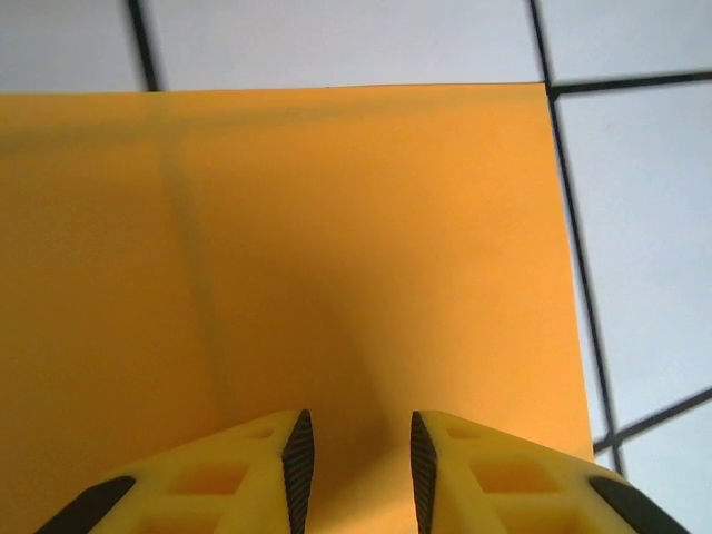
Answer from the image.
Q1. Determine whether the surface at x=661, y=195 is located at a distance greater than 0.2 metres from the camera. True or false?
A1. false

Q2. What's the depth of the surface at x=361, y=453 in this frame?
A2. approx. 0.097 metres

Q3. Work out how far the surface at x=464, y=385 is from the camera's viewpoint.
A3. approx. 0.108 metres

Q4. Please compute the straight-line distance between the surface at x=361, y=453 and the surface at x=382, y=45.
A4. approx. 0.094 metres

